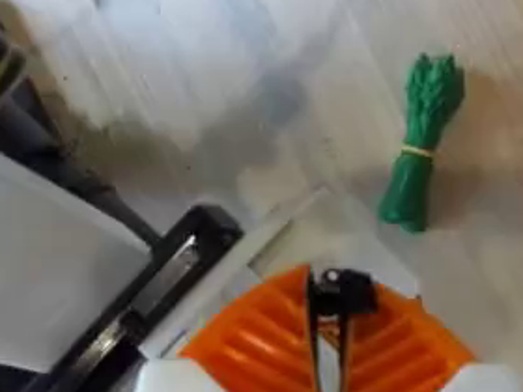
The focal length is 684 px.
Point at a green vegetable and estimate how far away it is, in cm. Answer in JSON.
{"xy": [422, 114], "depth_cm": 40.0}
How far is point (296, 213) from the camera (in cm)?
26.0
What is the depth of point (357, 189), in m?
0.434
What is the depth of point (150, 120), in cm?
44.2
